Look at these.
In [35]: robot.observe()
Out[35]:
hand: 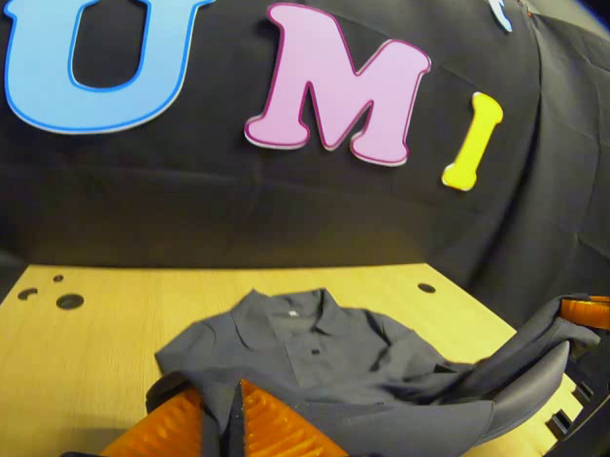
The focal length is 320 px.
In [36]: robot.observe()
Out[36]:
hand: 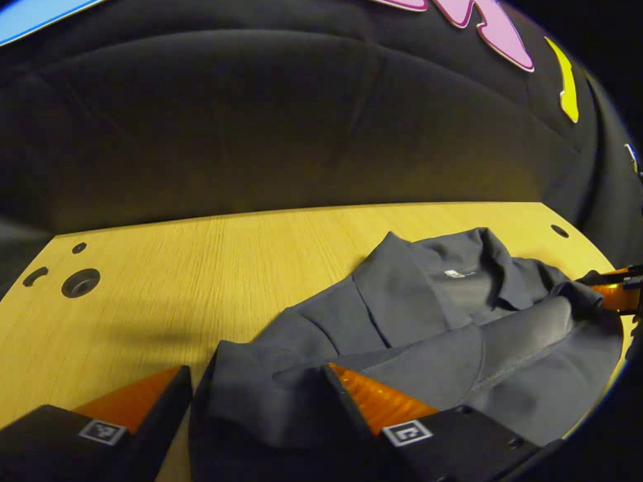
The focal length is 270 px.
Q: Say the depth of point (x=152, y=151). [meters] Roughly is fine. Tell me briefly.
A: From the lens, point (x=152, y=151) is about 0.22m away.
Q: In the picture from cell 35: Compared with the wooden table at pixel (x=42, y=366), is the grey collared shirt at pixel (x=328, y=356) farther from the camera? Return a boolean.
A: true
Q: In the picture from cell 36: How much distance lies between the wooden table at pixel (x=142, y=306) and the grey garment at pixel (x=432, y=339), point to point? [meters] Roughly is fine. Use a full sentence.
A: Between the wooden table at pixel (x=142, y=306) and the grey garment at pixel (x=432, y=339), the distance is 0.25m.
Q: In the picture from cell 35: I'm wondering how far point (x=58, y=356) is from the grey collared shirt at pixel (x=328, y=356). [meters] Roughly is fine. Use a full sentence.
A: The distance from the grey collared shirt at pixel (x=328, y=356) to point (x=58, y=356) is 0.41m.
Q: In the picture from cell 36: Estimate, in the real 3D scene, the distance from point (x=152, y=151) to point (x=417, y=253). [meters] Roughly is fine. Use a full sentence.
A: A straight line from point (x=152, y=151) to point (x=417, y=253) would be 0.31m long.
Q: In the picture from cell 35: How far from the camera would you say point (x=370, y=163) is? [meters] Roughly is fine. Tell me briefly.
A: Point (x=370, y=163) lies at roughly 0.61m from the camera.
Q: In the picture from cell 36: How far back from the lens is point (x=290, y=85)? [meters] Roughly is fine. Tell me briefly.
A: The estimated depth of point (x=290, y=85) from the camera is 0.21m.
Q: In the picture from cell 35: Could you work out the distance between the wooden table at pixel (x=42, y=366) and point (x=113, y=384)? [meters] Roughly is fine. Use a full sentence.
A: The actual distance between the wooden table at pixel (x=42, y=366) and point (x=113, y=384) is close to 0.11m.
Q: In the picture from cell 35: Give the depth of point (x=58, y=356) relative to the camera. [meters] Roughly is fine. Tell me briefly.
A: The distance from the camera to point (x=58, y=356) is 0.30m.
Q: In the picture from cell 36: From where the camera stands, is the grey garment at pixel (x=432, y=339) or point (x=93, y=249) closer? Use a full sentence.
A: Of the grey garment at pixel (x=432, y=339) and point (x=93, y=249), the shallower in depth is the grey garment at pixel (x=432, y=339).
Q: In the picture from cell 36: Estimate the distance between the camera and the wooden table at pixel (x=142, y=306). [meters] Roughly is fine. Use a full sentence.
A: The camera sees the wooden table at pixel (x=142, y=306) at a depth of 0.19m.
